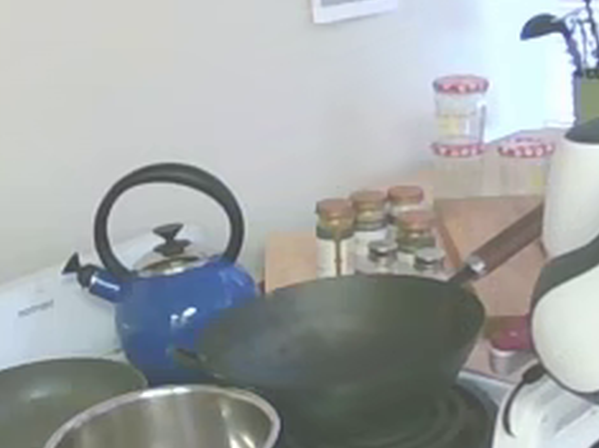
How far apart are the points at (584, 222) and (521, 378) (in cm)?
11.6
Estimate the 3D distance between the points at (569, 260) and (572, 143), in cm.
11.2
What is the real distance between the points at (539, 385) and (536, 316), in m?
0.125
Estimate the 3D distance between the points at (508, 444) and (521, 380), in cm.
5.3
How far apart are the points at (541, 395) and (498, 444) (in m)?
0.051
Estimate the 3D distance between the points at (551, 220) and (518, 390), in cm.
12.1
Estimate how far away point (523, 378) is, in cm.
69.8
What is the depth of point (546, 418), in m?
0.705
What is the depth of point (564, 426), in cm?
72.8
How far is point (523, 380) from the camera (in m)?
0.697
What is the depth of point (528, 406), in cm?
70.4
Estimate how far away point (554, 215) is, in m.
0.679
